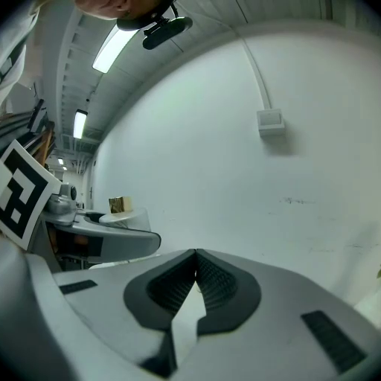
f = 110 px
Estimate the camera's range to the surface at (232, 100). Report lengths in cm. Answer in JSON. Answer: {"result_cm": 38.9}
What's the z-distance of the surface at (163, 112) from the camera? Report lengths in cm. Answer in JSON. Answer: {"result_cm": 64.7}
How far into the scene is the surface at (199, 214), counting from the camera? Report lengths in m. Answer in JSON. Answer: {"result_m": 0.457}
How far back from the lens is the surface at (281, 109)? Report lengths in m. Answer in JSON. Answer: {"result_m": 0.280}
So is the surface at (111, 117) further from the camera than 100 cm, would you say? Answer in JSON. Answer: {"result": true}
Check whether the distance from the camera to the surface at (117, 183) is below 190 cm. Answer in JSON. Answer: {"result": true}
